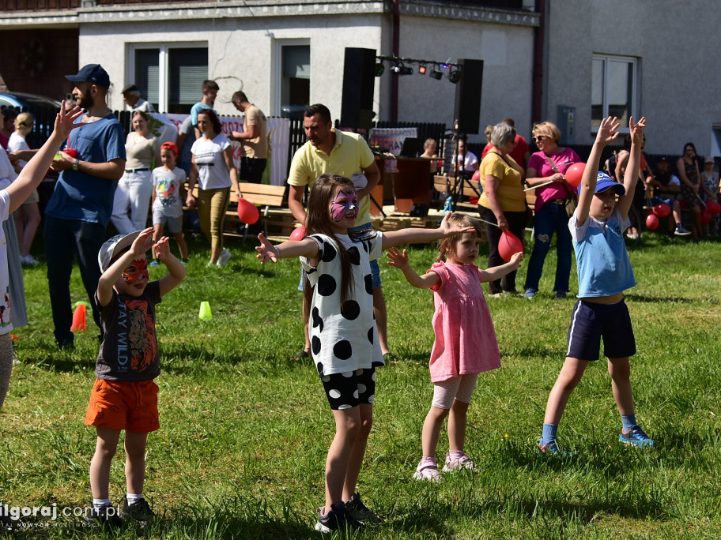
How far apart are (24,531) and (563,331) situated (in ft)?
18.6

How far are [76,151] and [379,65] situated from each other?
940 cm

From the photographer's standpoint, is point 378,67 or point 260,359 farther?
point 378,67

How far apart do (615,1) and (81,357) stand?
54.3 ft

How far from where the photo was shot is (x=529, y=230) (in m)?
16.2

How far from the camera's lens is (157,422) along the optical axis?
431cm

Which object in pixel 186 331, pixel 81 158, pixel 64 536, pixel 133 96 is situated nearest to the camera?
pixel 64 536

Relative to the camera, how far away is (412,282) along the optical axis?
15.6 ft

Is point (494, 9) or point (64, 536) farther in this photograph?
point (494, 9)

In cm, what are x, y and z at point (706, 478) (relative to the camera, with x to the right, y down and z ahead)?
(181, 109, 491)

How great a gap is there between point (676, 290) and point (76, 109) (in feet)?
27.5

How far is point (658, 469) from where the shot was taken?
5038 mm

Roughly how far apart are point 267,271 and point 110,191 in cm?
458

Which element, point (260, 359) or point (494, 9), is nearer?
point (260, 359)

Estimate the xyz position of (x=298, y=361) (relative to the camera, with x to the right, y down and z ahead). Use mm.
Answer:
(-497, 731, 7458)

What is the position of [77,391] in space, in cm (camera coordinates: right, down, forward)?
(-202, 87, 661)

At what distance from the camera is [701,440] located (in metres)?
5.54

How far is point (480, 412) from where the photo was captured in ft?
20.2

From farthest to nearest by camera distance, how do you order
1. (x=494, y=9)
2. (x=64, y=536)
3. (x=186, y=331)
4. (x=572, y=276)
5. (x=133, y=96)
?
(x=494, y=9) > (x=133, y=96) > (x=572, y=276) > (x=186, y=331) > (x=64, y=536)

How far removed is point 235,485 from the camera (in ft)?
16.0

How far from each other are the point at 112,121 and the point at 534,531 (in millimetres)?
4912

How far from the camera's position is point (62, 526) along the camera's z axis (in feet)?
13.9

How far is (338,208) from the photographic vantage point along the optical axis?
4.30 metres
